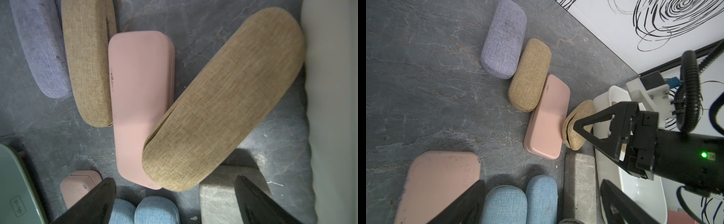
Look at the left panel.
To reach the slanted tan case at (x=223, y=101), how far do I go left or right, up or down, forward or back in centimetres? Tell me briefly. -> About 3.3 cm right, 5.4 cm up and 2.0 cm forward.
